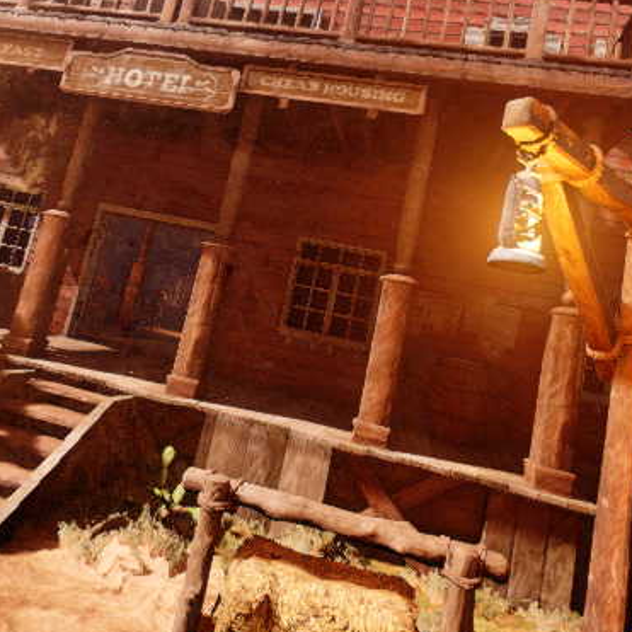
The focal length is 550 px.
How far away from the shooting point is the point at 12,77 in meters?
7.99

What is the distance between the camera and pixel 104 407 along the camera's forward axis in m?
5.12

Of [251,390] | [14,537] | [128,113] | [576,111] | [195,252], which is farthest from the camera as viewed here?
[195,252]

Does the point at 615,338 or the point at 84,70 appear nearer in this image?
the point at 615,338

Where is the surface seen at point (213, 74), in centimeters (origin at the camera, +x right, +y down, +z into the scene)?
(-110, -260, 548)

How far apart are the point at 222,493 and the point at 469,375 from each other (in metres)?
4.10

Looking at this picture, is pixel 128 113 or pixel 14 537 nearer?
pixel 14 537

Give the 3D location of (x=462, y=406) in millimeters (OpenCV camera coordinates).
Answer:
(1723, 1015, 6781)

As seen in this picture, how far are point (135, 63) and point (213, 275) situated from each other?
2500 millimetres

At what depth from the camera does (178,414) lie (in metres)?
5.93

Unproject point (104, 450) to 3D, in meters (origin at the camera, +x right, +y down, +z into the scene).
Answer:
(-1.99, 1.22, 5.27)

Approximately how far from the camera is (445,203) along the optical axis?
8306mm

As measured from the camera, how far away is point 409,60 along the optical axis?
519cm

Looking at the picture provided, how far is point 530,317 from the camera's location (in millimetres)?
8062

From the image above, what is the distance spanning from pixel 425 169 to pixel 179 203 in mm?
4740

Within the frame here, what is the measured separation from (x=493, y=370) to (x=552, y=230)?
4.74m

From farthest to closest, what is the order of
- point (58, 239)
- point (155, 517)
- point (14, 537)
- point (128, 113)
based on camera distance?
point (128, 113), point (58, 239), point (155, 517), point (14, 537)

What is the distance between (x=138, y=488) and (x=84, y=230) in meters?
5.12

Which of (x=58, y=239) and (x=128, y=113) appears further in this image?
(x=128, y=113)

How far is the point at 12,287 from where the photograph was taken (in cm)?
922

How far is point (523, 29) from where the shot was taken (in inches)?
324

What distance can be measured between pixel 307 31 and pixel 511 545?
5.38m

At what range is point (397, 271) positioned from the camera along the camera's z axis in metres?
5.66
